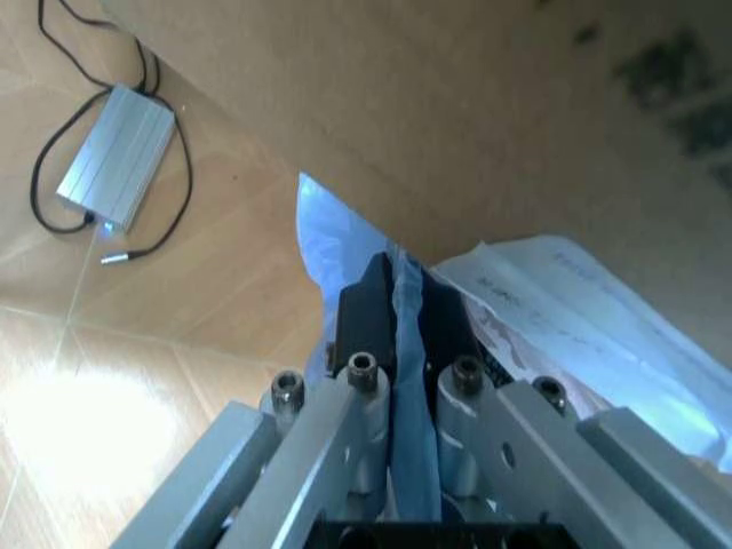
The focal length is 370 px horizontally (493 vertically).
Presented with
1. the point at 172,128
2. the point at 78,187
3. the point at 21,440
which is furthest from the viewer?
the point at 172,128

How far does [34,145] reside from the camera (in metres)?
0.81

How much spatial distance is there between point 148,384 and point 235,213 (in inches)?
13.96

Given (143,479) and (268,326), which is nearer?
(143,479)

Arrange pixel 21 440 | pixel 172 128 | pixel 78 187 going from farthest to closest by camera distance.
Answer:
pixel 172 128, pixel 78 187, pixel 21 440

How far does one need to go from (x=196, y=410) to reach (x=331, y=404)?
2.695 ft

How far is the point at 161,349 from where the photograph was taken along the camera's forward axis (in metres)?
0.80

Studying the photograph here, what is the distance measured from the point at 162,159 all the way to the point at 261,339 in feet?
1.34

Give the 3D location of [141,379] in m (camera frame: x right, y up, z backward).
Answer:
(-0.470, -0.160, -0.774)

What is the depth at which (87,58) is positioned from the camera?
0.90 metres

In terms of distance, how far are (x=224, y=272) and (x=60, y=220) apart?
13.51 inches

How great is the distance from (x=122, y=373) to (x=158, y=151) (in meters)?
0.39

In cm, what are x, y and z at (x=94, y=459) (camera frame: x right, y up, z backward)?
(-52.4, -26.2, -71.2)

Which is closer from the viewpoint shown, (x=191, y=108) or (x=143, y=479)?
(x=143, y=479)

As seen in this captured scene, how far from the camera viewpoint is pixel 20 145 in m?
0.80

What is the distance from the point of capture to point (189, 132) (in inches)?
37.24

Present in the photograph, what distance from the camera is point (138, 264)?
0.83m

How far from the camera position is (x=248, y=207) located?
37.59 inches

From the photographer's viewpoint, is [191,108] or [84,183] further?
[191,108]

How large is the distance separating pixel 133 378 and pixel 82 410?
9.3cm

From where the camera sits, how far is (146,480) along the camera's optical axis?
2.396 feet

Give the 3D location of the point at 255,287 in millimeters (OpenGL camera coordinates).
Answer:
(-270, -19, -910)

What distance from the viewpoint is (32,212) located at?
0.78 meters
